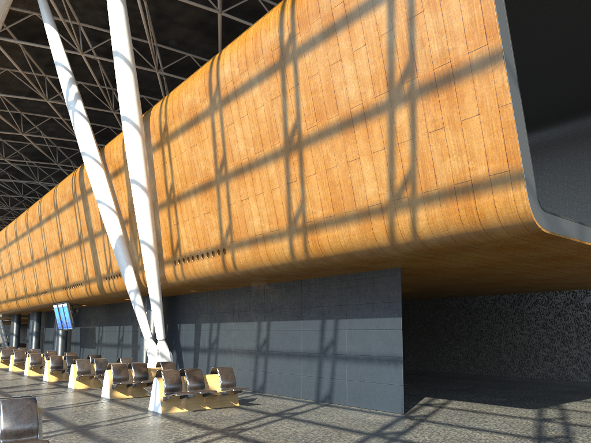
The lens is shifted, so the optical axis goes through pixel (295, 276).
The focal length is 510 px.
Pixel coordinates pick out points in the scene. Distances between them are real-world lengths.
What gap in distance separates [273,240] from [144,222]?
5248 mm

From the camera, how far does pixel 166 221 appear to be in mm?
14649

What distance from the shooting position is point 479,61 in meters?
6.96

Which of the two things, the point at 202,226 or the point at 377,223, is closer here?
the point at 377,223

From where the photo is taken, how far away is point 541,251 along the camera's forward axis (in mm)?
8596

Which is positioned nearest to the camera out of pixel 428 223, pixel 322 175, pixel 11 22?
pixel 428 223

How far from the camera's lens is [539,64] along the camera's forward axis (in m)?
13.1

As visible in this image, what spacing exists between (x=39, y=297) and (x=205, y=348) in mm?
14717

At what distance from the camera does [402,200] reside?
8.32m

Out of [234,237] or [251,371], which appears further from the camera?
[251,371]

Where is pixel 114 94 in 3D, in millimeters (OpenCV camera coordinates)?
(-12274, -12341, 34516)

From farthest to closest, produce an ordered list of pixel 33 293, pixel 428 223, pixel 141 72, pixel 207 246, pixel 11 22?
pixel 141 72
pixel 33 293
pixel 11 22
pixel 207 246
pixel 428 223

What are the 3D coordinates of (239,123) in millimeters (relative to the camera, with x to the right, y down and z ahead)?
(-1230, -3380, 11235)

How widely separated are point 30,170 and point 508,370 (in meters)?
48.3

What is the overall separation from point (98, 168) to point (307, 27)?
9990 millimetres

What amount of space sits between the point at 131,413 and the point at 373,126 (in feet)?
24.2

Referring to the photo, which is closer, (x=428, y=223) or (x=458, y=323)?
(x=428, y=223)

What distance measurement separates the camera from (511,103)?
6.74 meters

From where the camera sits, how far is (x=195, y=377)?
36.5 ft

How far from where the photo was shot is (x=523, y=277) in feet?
41.1

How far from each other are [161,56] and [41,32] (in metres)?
6.35

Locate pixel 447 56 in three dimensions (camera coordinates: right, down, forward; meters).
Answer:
(2.18, -3.15, 7.29)

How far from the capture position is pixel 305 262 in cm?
1065
